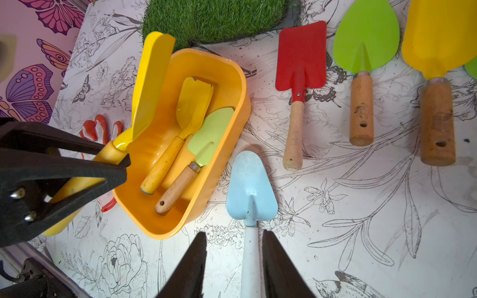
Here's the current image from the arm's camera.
For the gripper to line itself up with the blue trowel at column 252, row 188, does it need to move left or right?
Answer:
right
Please determine whether the red shovel at column 300, row 56 exceeds 50cm in straight-line distance from the gripper's fingertips.
Answer:
no
in the photo, does the red shovel at column 300, row 56 have to go down or up to get to the blue trowel at column 252, row 188?
Answer:
down
